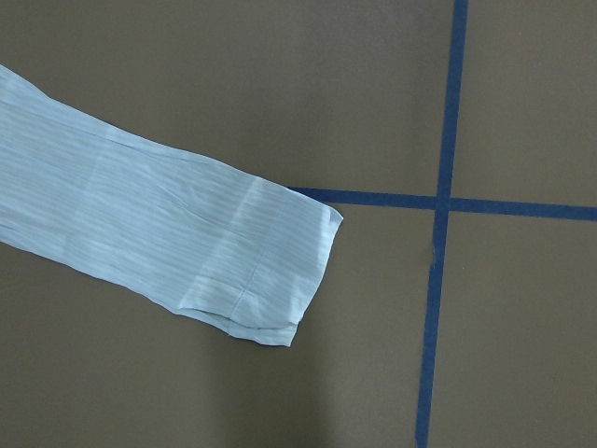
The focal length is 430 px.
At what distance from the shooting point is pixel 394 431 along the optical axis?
1.099 feet

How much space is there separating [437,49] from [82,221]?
307 millimetres

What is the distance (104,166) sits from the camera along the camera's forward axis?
0.346 meters

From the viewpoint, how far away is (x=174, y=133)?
340 millimetres

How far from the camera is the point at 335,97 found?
0.327 meters

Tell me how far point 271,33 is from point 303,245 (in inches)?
6.47

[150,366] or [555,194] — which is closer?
[555,194]

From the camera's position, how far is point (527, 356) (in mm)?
323

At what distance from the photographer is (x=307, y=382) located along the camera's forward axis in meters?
0.340

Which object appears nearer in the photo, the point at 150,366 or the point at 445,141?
the point at 445,141

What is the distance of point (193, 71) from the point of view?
33.6 centimetres

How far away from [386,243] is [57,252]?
0.873 ft

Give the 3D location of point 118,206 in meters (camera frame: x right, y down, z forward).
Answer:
(-0.146, -0.013, 0.347)

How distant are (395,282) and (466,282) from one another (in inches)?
2.06

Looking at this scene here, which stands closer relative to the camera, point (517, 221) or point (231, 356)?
point (517, 221)

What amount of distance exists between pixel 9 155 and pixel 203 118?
167mm

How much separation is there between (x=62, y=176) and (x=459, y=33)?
0.328 meters

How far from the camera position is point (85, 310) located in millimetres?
354

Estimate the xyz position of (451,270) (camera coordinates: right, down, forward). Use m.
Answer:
(0.114, 0.036, 0.325)

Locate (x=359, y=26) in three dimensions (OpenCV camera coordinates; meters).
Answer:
(0.045, -0.147, 0.323)

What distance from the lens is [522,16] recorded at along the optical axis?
1.023 feet
